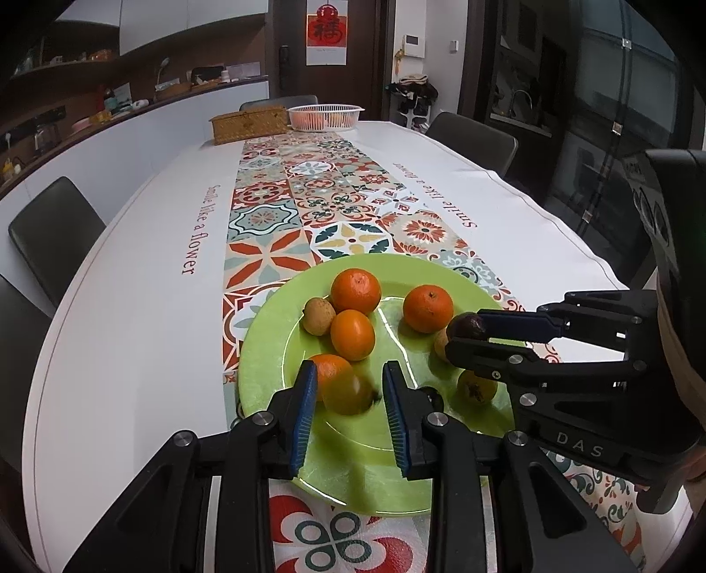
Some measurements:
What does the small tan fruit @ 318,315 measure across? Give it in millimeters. 25 mm, roughly.
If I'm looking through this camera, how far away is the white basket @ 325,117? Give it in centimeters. About 75.6 cm from the camera.
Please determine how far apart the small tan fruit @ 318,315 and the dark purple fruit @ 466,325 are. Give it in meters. It comes to 0.104 m.
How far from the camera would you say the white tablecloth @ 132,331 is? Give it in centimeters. It's 21.3 cm away.
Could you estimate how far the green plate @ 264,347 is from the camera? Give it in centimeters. Close to 18.9 cm.
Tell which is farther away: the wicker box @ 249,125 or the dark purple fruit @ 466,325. The wicker box sits farther back.
